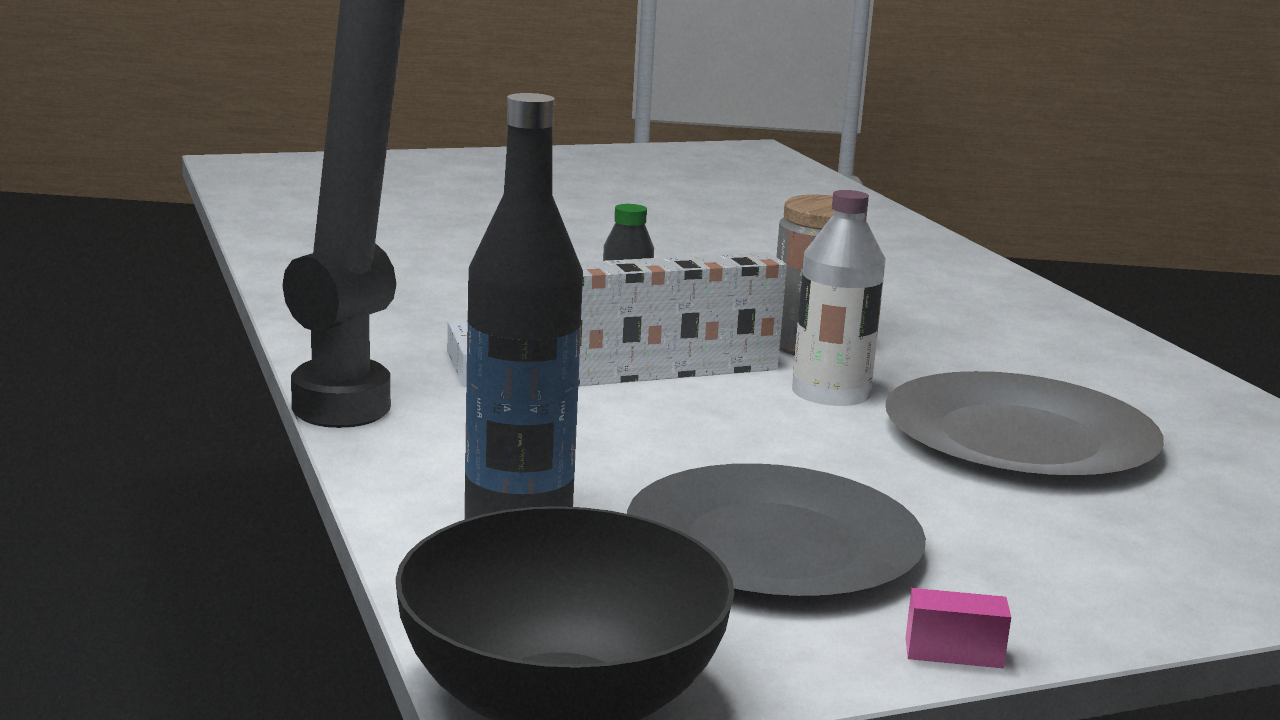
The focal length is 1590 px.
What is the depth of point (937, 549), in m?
1.114
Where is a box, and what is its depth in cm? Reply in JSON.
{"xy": [680, 317], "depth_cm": 138.8}
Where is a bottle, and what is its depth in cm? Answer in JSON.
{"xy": [523, 333], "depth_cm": 103.0}
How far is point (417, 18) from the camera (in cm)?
405.6
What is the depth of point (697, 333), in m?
1.399
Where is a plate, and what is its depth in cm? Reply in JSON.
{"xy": [1024, 423], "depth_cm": 133.8}
